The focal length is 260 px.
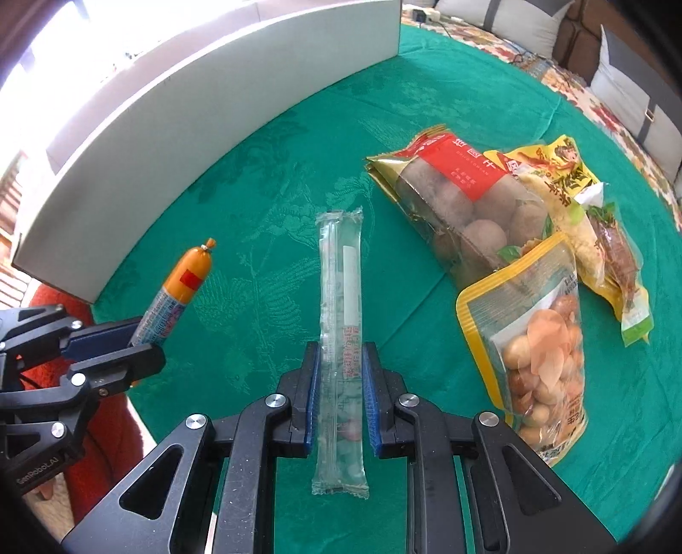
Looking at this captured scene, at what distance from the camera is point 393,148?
0.653 ft

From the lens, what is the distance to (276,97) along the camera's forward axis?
0.197 metres

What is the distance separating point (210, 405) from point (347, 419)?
9.9 cm

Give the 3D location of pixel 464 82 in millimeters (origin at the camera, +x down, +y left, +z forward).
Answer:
(-272, -173, 244)

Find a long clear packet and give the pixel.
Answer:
(341,307)

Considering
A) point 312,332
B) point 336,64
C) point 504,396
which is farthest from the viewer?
point 336,64

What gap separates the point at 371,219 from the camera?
6.88 inches

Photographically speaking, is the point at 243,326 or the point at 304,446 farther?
the point at 243,326

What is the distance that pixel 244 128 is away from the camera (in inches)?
7.73

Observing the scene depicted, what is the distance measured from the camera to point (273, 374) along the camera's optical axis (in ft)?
0.475

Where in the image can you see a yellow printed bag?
(559,170)

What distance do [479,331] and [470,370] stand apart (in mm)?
51

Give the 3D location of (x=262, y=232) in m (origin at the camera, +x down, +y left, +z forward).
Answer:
(-0.036, 0.054, 0.181)

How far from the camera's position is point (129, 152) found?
12.4 cm

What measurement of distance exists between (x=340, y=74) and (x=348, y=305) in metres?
0.271

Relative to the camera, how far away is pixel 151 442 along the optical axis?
0.130 metres

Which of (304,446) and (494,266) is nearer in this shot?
(304,446)

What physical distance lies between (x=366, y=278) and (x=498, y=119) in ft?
0.824

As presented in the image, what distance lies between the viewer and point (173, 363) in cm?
15.3

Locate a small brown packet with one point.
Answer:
(614, 252)
